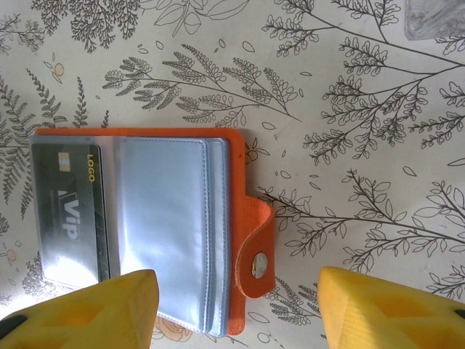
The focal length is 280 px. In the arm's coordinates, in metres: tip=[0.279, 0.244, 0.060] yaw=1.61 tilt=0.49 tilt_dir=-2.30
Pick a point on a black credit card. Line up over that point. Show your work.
Black credit card: at (68, 211)
Spot straight below the gripper: (264, 248)
Gap right in the image ≈ -0.119 m
Gap up in the image ≈ 0.009 m
Image right, in the arm's axes = (cos(yaw), sin(yaw)) = (cos(1.61), sin(1.61)) = (-0.039, 0.999)
Image up, in the arm's axes = (-sin(yaw), cos(yaw)) = (-0.999, -0.039)
Move = gap right * image right + gap up * image up = -0.119 * (-0.039, 0.999) + 0.009 * (-0.999, -0.039) = (-0.004, -0.119) m
Goal = tip + move = (0.279, 0.244) + (-0.004, -0.119) = (0.275, 0.125) m
Length of the move = sqrt((-0.004)^2 + (-0.119)^2) = 0.119 m
Lined up to begin with (within 0.02 m)? 0.119 >= 0.02, so no
